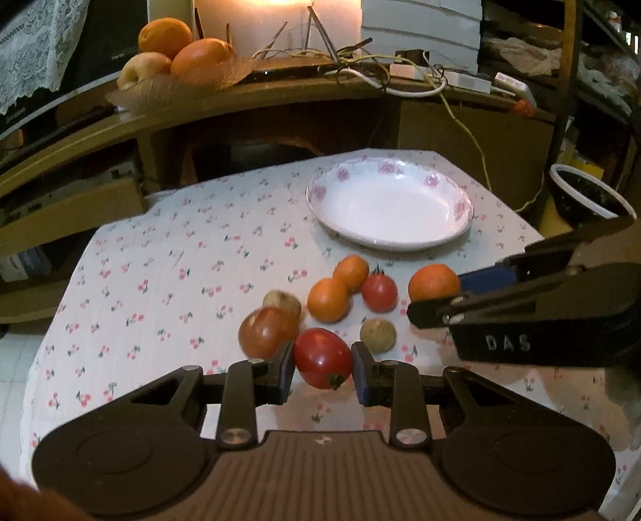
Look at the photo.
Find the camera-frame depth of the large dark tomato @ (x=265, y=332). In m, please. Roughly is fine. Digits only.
0.18
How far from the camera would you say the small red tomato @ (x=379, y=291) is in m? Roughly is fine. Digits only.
0.22
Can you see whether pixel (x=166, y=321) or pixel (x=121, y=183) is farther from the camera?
pixel (x=121, y=183)
